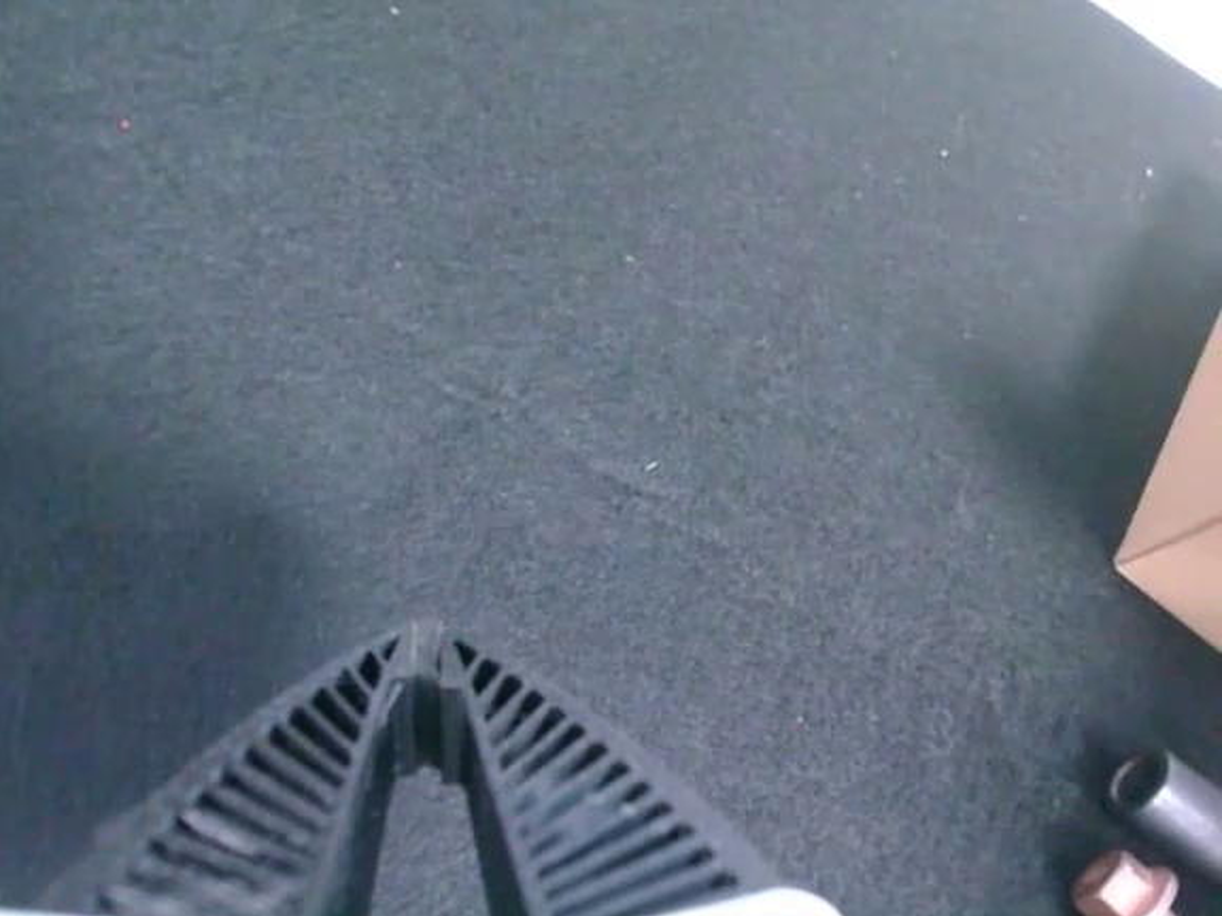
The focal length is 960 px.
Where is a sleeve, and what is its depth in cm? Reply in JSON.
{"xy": [1163, 804], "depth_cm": 19.0}
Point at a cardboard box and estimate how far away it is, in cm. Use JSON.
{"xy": [1180, 534], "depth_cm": 21.7}
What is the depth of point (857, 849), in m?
0.185
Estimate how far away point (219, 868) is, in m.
0.085
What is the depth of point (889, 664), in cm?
20.4
